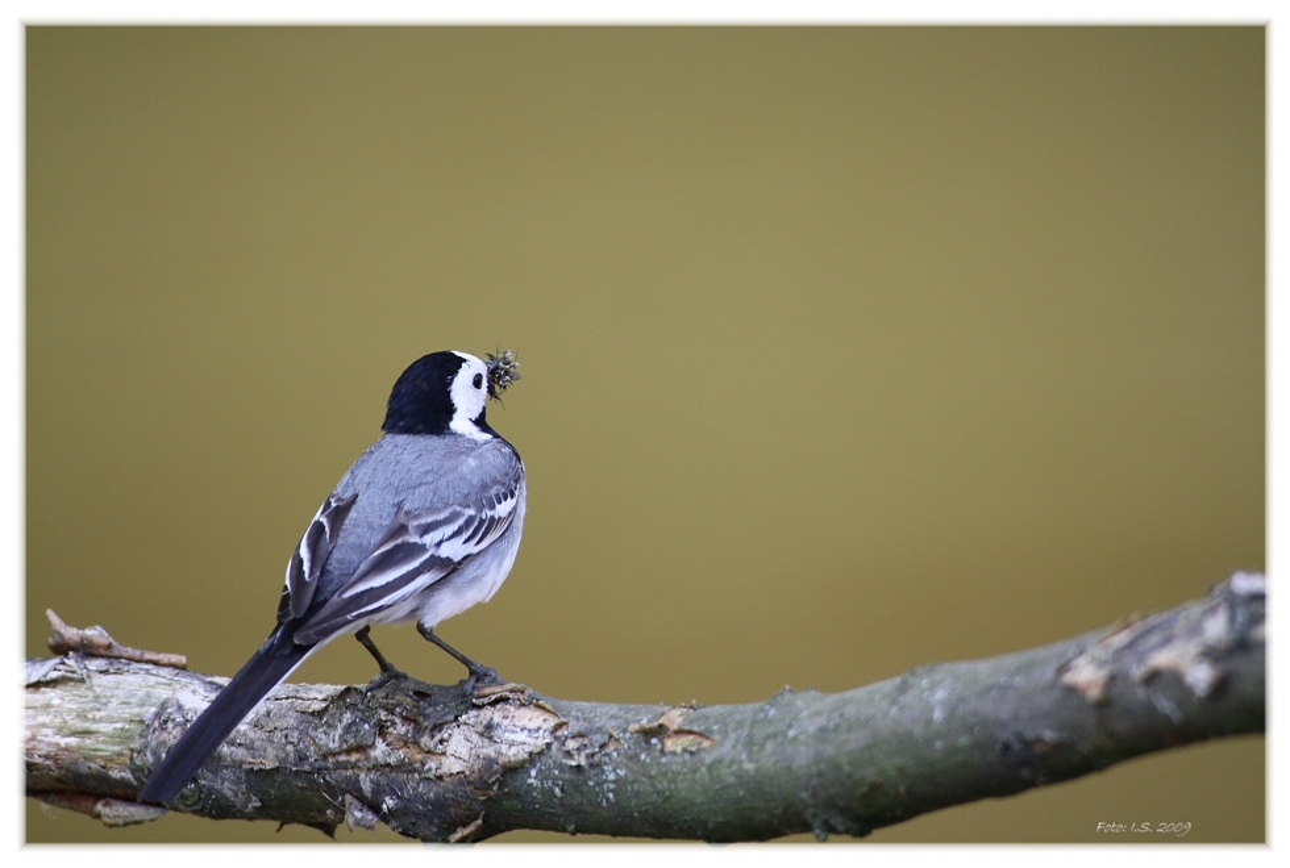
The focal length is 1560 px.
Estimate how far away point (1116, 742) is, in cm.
30.3
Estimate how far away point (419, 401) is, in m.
0.488
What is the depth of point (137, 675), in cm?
45.6
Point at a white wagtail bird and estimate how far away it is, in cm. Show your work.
Pixel: (387, 545)
Opposite edges: (170, 801), (517, 375)
Size in pixels = √((517 - 170)² + (801 - 375)²) = 549 px
True size ≈ 15.5 cm
Distance = focal length · true size / size in pixels = 1560 · 15.5 / 549 = 44.0 cm
